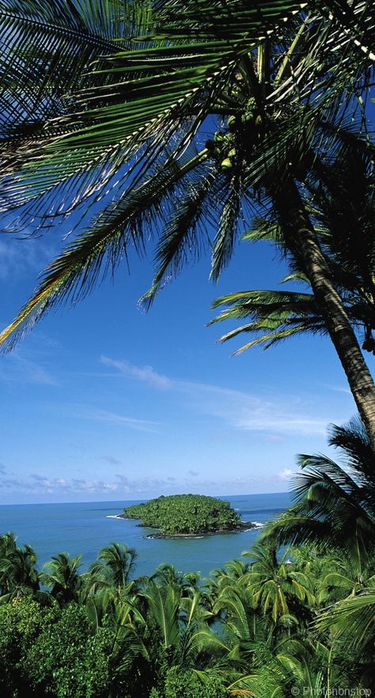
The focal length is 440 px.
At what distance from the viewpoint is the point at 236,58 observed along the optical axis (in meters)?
1.54

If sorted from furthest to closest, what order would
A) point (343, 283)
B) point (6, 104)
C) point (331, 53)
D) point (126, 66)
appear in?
point (343, 283) → point (331, 53) → point (6, 104) → point (126, 66)

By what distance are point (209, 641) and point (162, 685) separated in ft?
7.06

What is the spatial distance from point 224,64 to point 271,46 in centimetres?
380

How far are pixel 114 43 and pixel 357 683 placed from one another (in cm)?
979

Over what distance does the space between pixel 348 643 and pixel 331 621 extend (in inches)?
96.7

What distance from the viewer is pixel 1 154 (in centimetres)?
169

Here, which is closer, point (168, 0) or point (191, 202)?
point (168, 0)

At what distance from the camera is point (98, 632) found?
1149 cm

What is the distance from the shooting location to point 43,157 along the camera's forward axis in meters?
1.62

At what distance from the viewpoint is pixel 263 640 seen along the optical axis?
516 inches

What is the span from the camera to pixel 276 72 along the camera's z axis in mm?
5660

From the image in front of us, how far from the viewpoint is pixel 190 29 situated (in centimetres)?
134

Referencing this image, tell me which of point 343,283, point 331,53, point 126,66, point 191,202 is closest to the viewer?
point 126,66

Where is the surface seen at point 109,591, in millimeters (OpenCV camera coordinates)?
(-3643, 11337, 20391)

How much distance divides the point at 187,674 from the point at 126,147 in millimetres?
13065

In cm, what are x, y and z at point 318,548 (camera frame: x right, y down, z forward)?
(269, 410, 896)

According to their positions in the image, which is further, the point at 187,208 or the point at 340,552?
the point at 340,552

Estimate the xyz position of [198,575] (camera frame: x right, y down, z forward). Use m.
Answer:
(0.68, 13.35, 25.69)

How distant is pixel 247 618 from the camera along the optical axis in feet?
45.0

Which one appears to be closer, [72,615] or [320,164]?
[320,164]

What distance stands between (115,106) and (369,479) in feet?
25.9

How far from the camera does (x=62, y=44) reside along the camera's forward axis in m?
2.36
